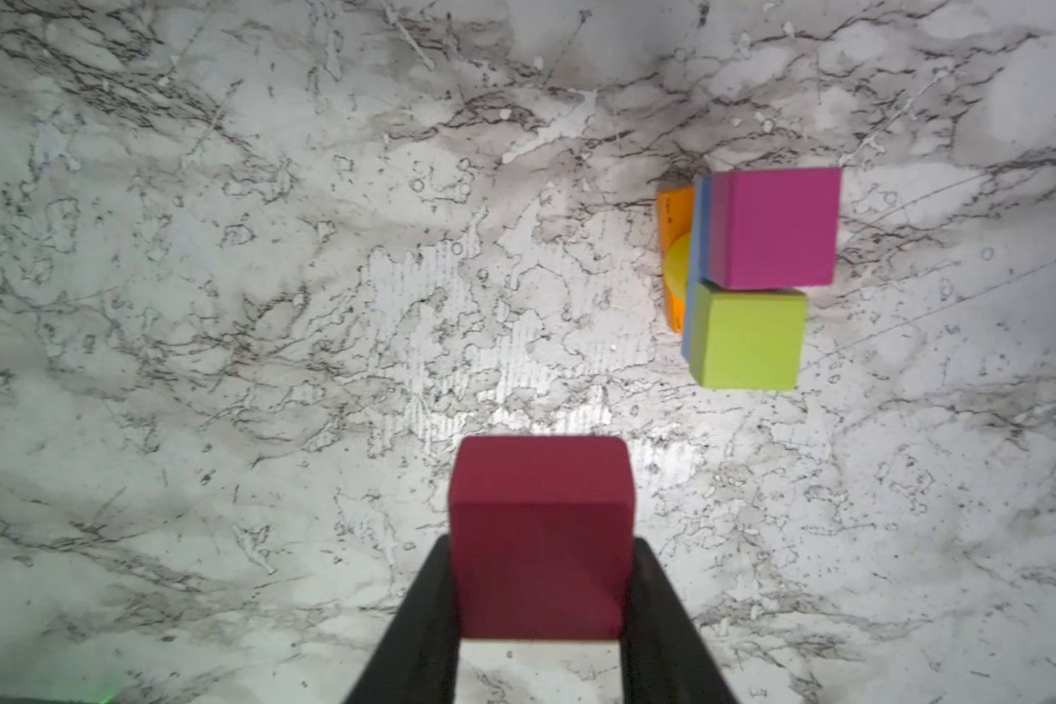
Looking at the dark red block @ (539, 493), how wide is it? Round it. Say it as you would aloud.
Three centimetres.

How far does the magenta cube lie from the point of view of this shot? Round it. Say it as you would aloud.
Thirteen centimetres.

